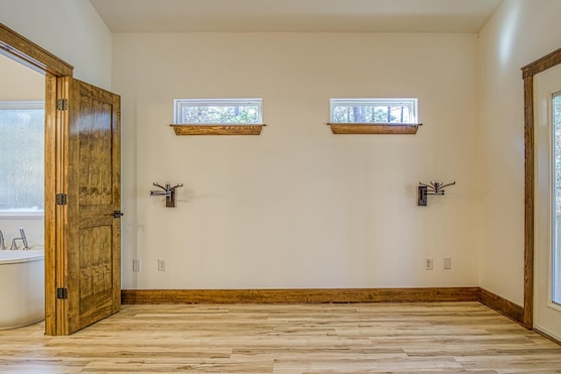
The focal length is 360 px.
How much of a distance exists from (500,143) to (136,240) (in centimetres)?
367

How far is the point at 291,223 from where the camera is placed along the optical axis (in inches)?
143

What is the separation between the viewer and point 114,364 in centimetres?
237

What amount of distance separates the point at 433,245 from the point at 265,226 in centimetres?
174

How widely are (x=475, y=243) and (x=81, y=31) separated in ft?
14.1

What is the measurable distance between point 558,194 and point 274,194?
2.38 meters

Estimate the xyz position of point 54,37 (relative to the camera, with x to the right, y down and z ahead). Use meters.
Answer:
(-1.79, -1.19, 2.87)

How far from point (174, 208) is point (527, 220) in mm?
3210

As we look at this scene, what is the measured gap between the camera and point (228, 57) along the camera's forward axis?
3.64 meters

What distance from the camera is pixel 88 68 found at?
3.31 meters

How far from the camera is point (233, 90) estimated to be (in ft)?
11.9

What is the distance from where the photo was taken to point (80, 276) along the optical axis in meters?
2.99

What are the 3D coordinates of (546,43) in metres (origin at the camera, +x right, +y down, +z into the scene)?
(2.08, -1.12, 2.73)

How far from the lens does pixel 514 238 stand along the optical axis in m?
3.10

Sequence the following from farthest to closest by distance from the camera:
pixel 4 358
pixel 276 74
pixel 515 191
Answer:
pixel 276 74
pixel 515 191
pixel 4 358

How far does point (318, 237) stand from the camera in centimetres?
363

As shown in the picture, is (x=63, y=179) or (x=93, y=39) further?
(x=93, y=39)

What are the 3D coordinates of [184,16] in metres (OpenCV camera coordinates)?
(-0.92, -1.64, 3.43)

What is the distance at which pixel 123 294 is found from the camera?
365 cm

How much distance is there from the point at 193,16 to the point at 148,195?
1.81 meters

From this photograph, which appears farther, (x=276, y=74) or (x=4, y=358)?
(x=276, y=74)

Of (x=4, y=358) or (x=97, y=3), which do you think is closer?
(x=4, y=358)

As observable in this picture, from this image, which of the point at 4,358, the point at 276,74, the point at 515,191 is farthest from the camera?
the point at 276,74
